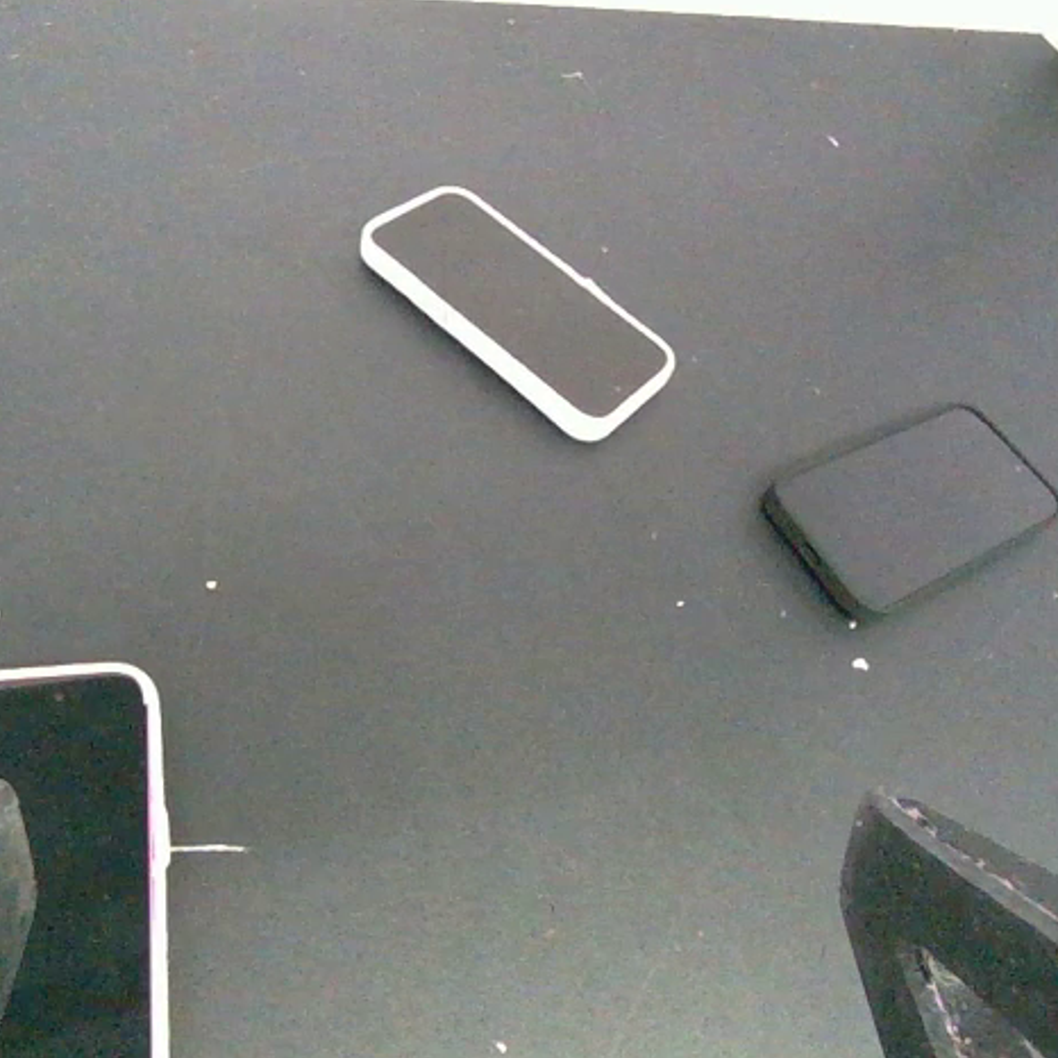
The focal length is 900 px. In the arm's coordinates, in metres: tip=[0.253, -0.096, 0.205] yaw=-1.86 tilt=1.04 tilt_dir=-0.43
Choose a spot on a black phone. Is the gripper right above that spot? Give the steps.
Black phone: at (925, 498)
Spot straight below the gripper: (283, 1016)
Gap right in the image ≈ 0.276 m
Gap up in the image ≈ 0.221 m
Image right, in the arm's axes = (cos(yaw), sin(yaw)) = (cos(-1.86), sin(-1.86)) = (-0.285, -0.958)
Image up, in the arm's axes = (-sin(yaw), cos(yaw)) = (0.958, -0.285)
Move = gap right × image right + gap up × image up = 0.276 × (-0.285, -0.958) + 0.221 × (0.958, -0.285) = (0.133, -0.327) m
Target = tip + move = (0.253, -0.096) + (0.133, -0.327) = (0.386, -0.423) m
Distance to move = √(0.133² + (-0.327)²) = 0.353 m
Lined up (within 0.02 m)? 0.353 ≥ 0.02, so no
